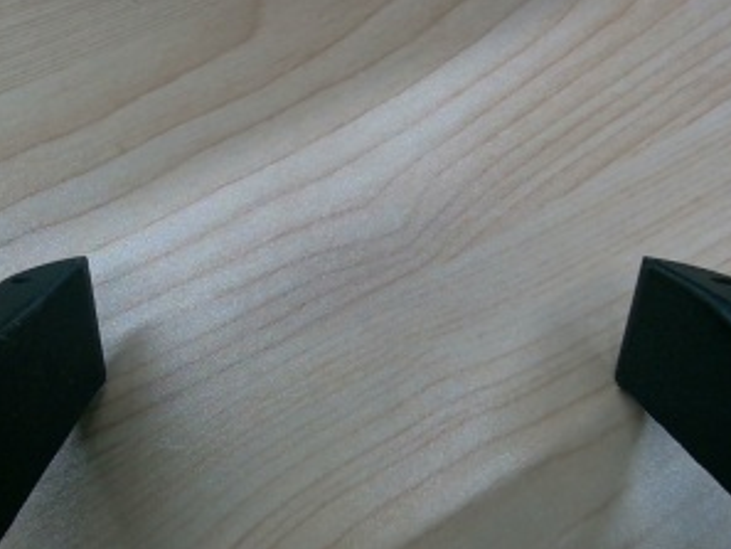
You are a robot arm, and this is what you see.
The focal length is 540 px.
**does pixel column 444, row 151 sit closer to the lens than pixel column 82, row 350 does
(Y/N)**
N

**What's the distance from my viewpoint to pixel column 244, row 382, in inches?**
5.0 in

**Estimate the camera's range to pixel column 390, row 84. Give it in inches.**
6.6 in

